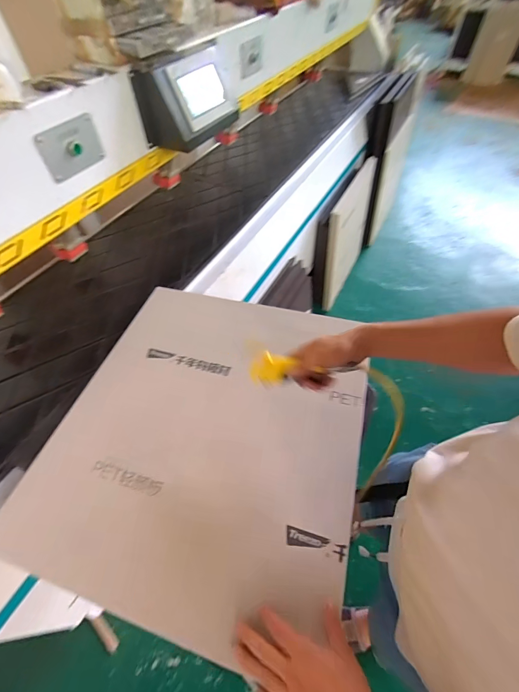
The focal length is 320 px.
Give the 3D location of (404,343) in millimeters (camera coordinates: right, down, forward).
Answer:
(227, -6, 509)

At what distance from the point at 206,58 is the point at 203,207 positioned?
470mm

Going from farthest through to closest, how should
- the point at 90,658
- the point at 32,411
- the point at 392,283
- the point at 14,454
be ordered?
the point at 392,283 > the point at 90,658 > the point at 32,411 > the point at 14,454

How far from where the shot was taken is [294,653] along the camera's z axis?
0.43 metres

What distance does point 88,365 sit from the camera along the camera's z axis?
32.27 inches

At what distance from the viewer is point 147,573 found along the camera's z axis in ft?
1.75

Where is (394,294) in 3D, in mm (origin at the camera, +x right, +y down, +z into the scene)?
(896, -352, 2145)

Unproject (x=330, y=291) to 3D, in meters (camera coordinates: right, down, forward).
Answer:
(0.456, -0.362, 2.080)

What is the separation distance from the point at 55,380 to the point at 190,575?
552 mm

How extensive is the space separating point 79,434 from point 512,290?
2.60m

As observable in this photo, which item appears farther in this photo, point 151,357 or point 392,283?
point 392,283

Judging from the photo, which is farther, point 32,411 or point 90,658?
point 90,658

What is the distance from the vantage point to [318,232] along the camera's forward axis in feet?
5.33

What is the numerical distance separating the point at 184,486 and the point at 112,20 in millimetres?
1039

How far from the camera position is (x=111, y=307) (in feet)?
3.46

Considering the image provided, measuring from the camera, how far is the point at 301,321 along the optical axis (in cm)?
82.5

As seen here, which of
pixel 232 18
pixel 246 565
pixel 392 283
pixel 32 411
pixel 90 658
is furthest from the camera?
pixel 392 283

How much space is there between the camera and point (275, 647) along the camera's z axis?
0.45 meters

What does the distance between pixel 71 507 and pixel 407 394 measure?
1547 mm

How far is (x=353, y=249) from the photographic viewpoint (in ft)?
6.50

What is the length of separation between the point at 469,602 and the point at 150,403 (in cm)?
59.9

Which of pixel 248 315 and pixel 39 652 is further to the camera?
pixel 39 652

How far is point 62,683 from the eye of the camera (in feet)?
3.54
